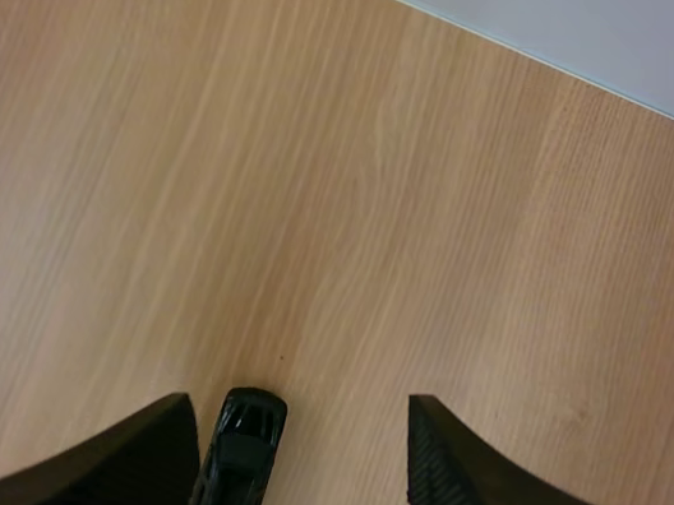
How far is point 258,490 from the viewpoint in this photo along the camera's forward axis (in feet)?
0.643

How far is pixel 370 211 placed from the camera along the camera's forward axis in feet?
0.761

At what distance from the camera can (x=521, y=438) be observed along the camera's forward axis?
0.756 feet

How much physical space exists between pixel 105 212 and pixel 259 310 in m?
0.079

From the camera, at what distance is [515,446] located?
230 mm

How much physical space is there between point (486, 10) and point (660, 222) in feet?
0.456

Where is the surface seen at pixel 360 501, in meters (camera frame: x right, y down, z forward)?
(0.011, 0.114, 0.219)

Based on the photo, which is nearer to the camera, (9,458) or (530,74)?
(9,458)

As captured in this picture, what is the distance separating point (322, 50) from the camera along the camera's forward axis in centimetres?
23.6

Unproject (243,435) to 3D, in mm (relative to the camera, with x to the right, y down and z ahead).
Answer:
(-38, 75, 199)

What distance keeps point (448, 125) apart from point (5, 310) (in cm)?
21.3

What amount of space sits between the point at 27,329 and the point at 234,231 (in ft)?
0.312

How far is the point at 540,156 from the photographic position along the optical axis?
0.801ft

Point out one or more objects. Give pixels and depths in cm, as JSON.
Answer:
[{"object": "car", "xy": [236, 472], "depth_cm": 19.4}]

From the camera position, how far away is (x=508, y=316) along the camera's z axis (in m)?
0.235

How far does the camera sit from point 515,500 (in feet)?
0.223
